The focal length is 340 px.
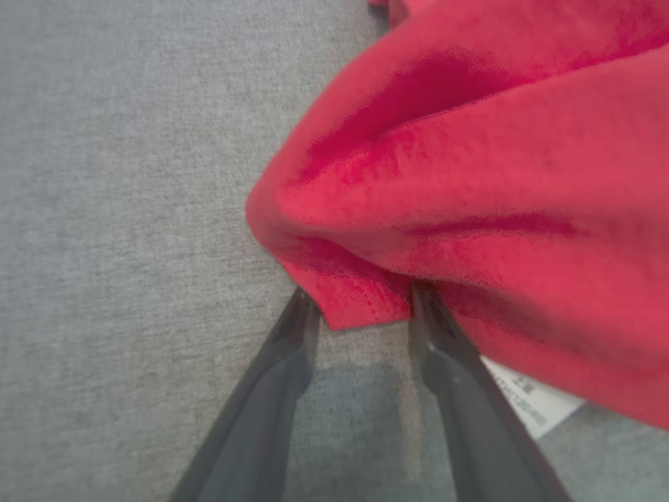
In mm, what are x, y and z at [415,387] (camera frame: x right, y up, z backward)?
(23, -38, -92)

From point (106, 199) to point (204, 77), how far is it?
0.180 feet

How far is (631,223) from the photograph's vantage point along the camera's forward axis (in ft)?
0.213

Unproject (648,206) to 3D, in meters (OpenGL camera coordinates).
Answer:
(0.066, 0.010, -0.064)

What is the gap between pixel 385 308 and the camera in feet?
0.321

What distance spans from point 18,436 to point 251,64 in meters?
0.132

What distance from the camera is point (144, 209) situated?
0.353ft

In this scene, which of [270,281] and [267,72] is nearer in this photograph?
[270,281]

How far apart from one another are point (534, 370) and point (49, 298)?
0.428ft

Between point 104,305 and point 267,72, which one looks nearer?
point 104,305

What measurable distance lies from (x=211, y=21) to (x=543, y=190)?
140mm

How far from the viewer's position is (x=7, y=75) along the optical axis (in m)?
0.127

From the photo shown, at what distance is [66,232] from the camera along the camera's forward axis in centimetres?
10.4

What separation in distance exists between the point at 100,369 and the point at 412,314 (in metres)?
0.083

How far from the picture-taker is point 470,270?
0.075 m

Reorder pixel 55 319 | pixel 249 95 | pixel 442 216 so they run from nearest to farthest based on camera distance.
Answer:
1. pixel 442 216
2. pixel 55 319
3. pixel 249 95

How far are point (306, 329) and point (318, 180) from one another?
1.41 inches

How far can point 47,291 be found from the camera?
0.098m

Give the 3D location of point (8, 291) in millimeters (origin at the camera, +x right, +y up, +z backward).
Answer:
(-88, -11, -98)

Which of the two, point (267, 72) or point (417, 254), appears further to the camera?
point (267, 72)

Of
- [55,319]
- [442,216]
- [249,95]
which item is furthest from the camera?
[249,95]

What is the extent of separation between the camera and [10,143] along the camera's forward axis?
0.379 feet

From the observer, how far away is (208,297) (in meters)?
0.099
